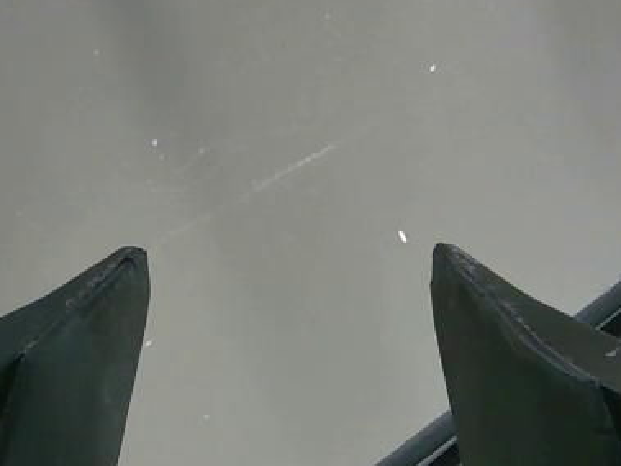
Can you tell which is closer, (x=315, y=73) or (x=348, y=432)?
(x=315, y=73)

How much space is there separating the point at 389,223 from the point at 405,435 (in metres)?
0.131

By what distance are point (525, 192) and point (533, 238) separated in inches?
1.21

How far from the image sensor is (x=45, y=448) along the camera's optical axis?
90 millimetres

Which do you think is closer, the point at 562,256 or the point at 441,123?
the point at 441,123

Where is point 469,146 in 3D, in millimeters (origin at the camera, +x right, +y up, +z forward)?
(87, 48, 352)

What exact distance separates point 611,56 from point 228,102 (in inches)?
9.59

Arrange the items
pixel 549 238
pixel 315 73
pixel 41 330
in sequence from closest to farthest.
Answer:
pixel 41 330 → pixel 315 73 → pixel 549 238

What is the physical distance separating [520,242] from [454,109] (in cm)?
9.7

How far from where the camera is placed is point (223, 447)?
33.2 centimetres

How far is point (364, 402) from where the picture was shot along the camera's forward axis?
36.5 cm

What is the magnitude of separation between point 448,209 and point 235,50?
0.150 metres

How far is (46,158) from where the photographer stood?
10.12 inches

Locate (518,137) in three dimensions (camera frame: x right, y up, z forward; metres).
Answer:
(0.118, 0.055, 0.366)

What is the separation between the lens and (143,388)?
303mm

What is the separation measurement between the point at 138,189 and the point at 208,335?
0.264 ft

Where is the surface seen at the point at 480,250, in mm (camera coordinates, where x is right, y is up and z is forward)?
(98, -9, 375)

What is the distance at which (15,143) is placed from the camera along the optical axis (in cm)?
25.0

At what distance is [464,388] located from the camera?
12.5cm

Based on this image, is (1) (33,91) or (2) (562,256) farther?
(2) (562,256)

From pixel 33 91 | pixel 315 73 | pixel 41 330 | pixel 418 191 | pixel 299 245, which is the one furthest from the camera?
pixel 418 191

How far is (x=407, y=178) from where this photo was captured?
339 millimetres

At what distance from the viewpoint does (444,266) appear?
13.9 centimetres
